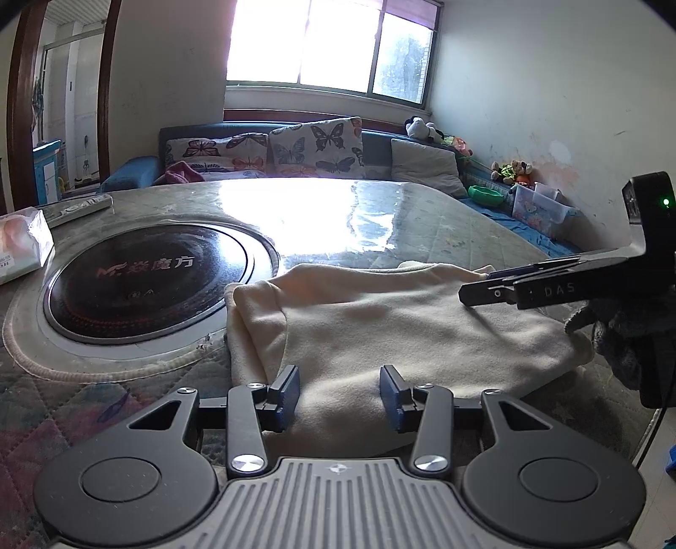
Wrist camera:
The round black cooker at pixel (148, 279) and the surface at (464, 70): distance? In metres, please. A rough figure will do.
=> 3.1 m
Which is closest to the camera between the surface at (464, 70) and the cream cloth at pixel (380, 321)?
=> the cream cloth at pixel (380, 321)
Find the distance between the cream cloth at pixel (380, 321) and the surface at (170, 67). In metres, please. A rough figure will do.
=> 2.0 m
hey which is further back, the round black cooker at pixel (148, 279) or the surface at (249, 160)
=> the surface at (249, 160)
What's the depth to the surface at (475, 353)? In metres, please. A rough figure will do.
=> 0.2 m
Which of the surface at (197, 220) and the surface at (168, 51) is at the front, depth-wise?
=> the surface at (197, 220)
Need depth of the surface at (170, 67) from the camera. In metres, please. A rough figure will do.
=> 1.3 m
